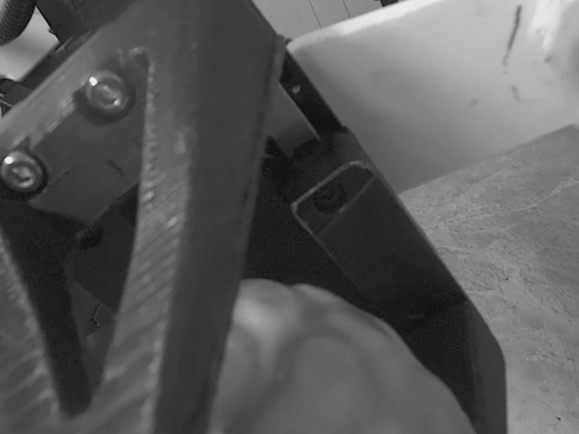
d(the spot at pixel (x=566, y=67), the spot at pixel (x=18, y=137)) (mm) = 95
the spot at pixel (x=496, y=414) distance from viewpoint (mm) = 113
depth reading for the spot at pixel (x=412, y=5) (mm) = 98
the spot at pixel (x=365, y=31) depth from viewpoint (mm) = 102
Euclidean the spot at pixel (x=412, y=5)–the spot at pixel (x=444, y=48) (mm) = 10
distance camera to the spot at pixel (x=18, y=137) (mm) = 83
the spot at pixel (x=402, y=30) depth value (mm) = 100
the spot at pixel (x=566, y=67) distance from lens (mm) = 96
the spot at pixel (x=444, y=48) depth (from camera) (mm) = 102
